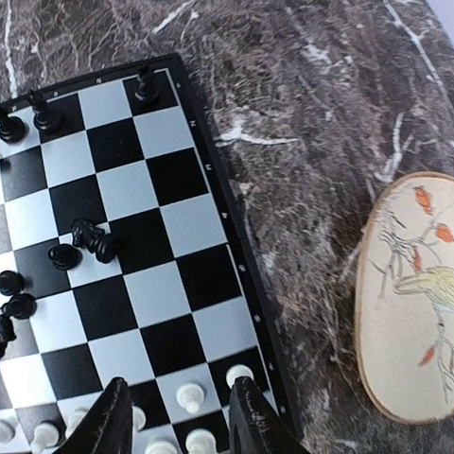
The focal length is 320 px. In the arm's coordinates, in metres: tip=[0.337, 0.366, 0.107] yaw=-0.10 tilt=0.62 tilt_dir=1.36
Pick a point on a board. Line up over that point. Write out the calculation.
Board: at (164, 317)
Where the gripper would land: (169, 343)
Error right in the image ≈ -0.003 m
Error up in the image ≈ 0.016 m
Image right, in the arm's axes = (cos(yaw), sin(yaw)) = (cos(-0.10), sin(-0.10)) = (0.995, -0.100)
Image up, in the arm's axes = (-sin(yaw), cos(yaw)) = (0.100, 0.995)
Move = error right × image right + error up × image up = -0.003 × (0.995, -0.100) + 0.016 × (0.100, 0.995) = (-0.001, 0.016) m
Goal = tip + move = (0.337, 0.366) + (-0.001, 0.016) = (0.336, 0.382) m
Distance to move = √((-0.001)² + 0.016²) = 0.016 m
Lined up before the move (within 0.02 m)? 0.016 < 0.02, so yes
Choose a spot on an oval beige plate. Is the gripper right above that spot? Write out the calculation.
Oval beige plate: at (422, 338)
Where the gripper would land: (169, 343)
Error right in the image ≈ 0.194 m
Error up in the image ≈ -0.016 m
Image right, in the arm's axes = (cos(yaw), sin(yaw)) = (cos(-0.10), sin(-0.10)) = (0.995, -0.100)
Image up, in the arm's axes = (-sin(yaw), cos(yaw)) = (0.100, 0.995)
Move = error right × image right + error up × image up = 0.194 × (0.995, -0.100) + (-0.016) × (0.100, 0.995) = (0.191, -0.035) m
Goal = tip + move = (0.337, 0.366) + (0.191, -0.035) = (0.528, 0.331) m
Distance to move = √(0.191² + (-0.035)²) = 0.194 m
Lined up (within 0.02 m)? 0.194 ≥ 0.02, so no
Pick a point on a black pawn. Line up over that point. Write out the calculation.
Black pawn: at (12, 131)
Where the gripper would land: (169, 343)
Error right in the image ≈ -0.103 m
Error up in the image ≈ 0.128 m
Image right, in the arm's axes = (cos(yaw), sin(yaw)) = (cos(-0.10), sin(-0.10)) = (0.995, -0.100)
Image up, in the arm's axes = (-sin(yaw), cos(yaw)) = (0.100, 0.995)
Move = error right × image right + error up × image up = -0.103 × (0.995, -0.100) + 0.128 × (0.100, 0.995) = (-0.090, 0.138) m
Goal = tip + move = (0.337, 0.366) + (-0.090, 0.138) = (0.247, 0.504) m
Distance to move = √((-0.090)² + 0.138²) = 0.165 m
Lined up before the move (within 0.02 m)? 0.165 ≥ 0.02, so no
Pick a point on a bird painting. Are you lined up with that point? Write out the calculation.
Bird painting: at (441, 284)
Where the gripper would land: (169, 343)
Error right in the image ≈ 0.217 m
Error up in the image ≈ 0.025 m
Image right, in the arm's axes = (cos(yaw), sin(yaw)) = (cos(-0.10), sin(-0.10)) = (0.995, -0.100)
Image up, in the arm's axes = (-sin(yaw), cos(yaw)) = (0.100, 0.995)
Move = error right × image right + error up × image up = 0.217 × (0.995, -0.100) + 0.025 × (0.100, 0.995) = (0.218, 0.003) m
Goal = tip + move = (0.337, 0.366) + (0.218, 0.003) = (0.555, 0.369) m
Distance to move = √(0.218² + 0.003²) = 0.218 m
Lined up (within 0.02 m)? 0.218 ≥ 0.02, so no
